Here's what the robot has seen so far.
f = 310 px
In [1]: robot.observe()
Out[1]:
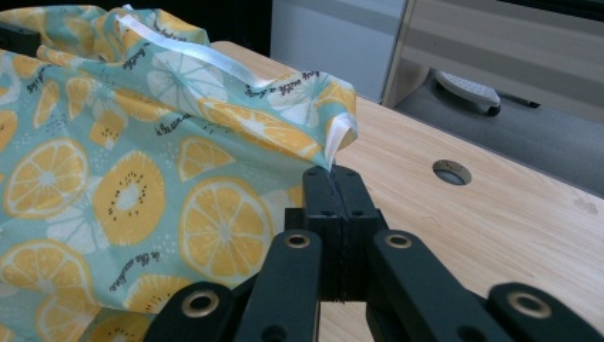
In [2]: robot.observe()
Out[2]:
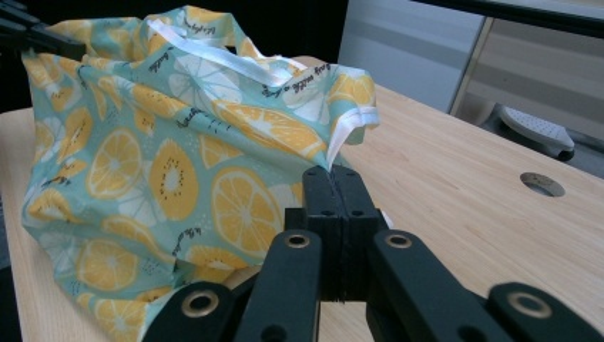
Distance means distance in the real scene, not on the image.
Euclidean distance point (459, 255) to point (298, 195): 221 mm.
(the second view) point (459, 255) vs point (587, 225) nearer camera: Point (459, 255).
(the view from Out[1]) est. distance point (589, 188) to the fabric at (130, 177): 1667 mm.
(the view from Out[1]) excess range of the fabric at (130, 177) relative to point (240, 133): 25 mm.
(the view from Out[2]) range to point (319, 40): 1623 mm.
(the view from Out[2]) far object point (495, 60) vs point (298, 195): Point (495, 60).
